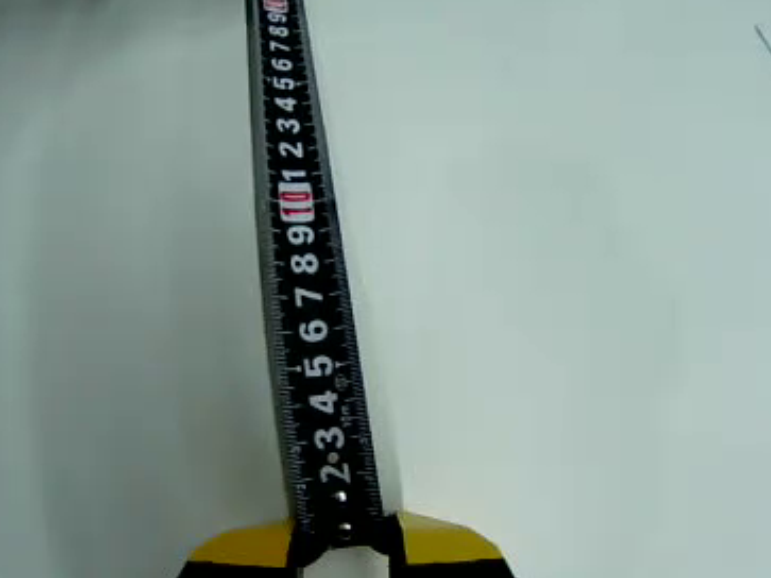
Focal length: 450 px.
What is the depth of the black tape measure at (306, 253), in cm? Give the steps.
True size ≈ 2.2 cm
Opposite edges: (263, 260), (340, 248)
Apparent size = √((340 − 263)² + (260 − 248)²) = 78 px
Distance = focal length × true size / apparent size = 450 × 2.2 / 78 = 12.7 cm
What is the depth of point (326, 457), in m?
0.113
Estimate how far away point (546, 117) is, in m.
0.155
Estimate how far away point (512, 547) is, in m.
0.124
